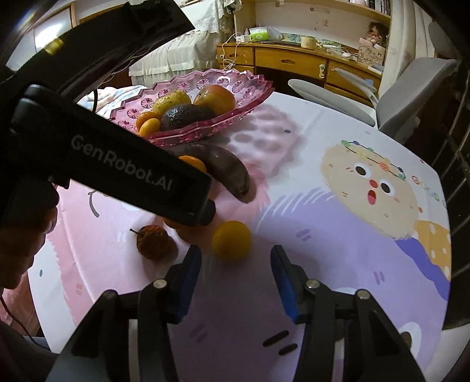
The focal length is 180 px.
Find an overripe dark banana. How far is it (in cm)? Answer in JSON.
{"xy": [226, 170], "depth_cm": 18.5}
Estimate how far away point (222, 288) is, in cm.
13.7
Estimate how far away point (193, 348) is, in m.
0.106
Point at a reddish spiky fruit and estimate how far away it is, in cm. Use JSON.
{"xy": [153, 242], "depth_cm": 14.2}
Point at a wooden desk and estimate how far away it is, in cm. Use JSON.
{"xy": [294, 59], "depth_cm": 77.9}
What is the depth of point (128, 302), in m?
0.065
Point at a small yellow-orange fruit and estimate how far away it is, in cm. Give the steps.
Location: (232, 241)
Endpoints: (231, 220), (231, 261)
Size in the image = 261 - 220 = 41 px
Actual size ≈ 3.3 cm
Distance = focal length × actual size / size in the image = 180 × 3.3 / 41 = 14.5 cm
